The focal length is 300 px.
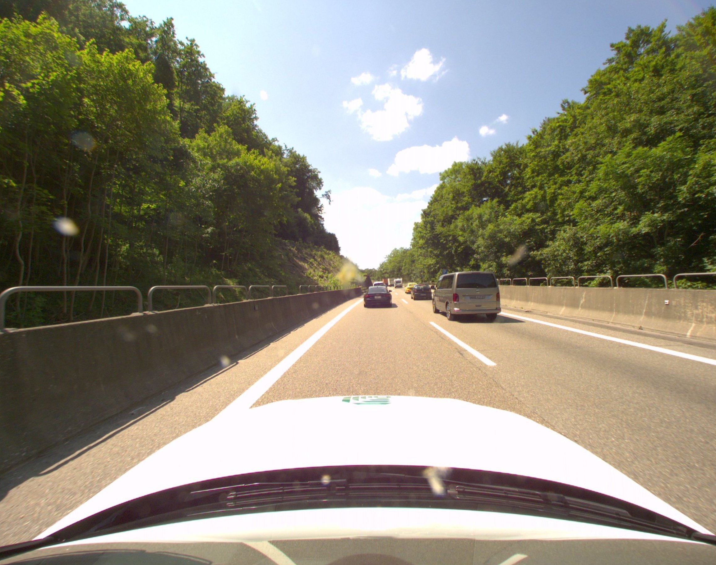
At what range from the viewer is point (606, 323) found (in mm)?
9901

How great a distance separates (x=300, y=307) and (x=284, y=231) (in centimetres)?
7023

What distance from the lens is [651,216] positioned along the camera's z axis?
13.0 meters

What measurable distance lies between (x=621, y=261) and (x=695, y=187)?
4018mm

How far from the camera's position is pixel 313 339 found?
28.0ft

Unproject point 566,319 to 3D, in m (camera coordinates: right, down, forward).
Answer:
(7.90, 1.39, 11.32)

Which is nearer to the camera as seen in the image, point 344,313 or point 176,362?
point 176,362

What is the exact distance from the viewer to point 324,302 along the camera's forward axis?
19.2 meters

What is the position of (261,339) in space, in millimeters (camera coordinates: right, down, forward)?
(-2616, 1514, 8183)

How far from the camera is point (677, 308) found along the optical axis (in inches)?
307

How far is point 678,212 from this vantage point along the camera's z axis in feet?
44.7

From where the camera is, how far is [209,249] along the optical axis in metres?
44.0

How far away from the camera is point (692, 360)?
542cm

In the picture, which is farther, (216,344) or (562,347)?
(562,347)

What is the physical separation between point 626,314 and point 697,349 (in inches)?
137

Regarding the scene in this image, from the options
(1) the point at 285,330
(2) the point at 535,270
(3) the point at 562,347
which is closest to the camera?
(3) the point at 562,347

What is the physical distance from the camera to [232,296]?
110 ft

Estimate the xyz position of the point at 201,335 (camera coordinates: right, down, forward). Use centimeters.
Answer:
(-295, 99, 575)

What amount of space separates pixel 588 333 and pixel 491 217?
27.0m

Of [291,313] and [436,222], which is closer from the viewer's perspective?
[291,313]

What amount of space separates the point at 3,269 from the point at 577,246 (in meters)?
39.7

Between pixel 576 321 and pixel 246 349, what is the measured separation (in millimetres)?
11191

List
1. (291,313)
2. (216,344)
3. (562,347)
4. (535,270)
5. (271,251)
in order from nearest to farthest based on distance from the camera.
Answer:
(216,344) → (562,347) → (291,313) → (535,270) → (271,251)
